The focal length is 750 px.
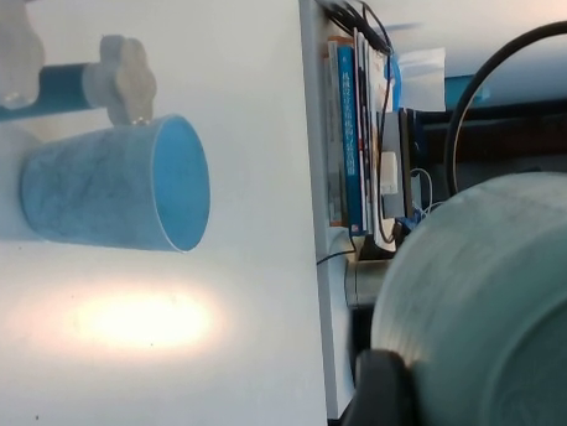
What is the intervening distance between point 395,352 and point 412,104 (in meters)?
1.507

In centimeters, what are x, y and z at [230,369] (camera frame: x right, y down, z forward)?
(-5.1, 15.1, 72.2)

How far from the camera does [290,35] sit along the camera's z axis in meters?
1.053

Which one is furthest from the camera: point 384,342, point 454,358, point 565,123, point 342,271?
point 565,123

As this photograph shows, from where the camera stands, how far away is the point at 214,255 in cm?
71.4

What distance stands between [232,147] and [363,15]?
22.56 inches

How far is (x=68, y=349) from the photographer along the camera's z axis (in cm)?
47.5

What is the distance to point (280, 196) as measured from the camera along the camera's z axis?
93.5cm

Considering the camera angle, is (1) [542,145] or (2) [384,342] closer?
(2) [384,342]

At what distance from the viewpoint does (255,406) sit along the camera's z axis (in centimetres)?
77.2

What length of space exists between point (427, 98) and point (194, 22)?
3.037 ft

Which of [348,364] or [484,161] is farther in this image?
[484,161]

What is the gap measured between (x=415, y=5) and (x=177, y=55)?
0.711m

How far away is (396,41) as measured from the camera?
154.0 cm

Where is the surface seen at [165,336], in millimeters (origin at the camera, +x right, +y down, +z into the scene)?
(-94, 98, 601)

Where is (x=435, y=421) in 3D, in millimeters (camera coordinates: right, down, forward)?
(19, 26, 93)

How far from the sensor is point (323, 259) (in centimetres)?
110.3

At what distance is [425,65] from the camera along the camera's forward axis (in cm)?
153.9

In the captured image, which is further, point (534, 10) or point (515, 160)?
point (515, 160)

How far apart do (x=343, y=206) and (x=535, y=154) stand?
1.954m

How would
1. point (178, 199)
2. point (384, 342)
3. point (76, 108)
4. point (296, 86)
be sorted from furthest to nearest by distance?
point (296, 86) → point (178, 199) → point (76, 108) → point (384, 342)

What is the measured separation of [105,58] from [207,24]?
1.651 feet

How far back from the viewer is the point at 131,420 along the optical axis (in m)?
0.537
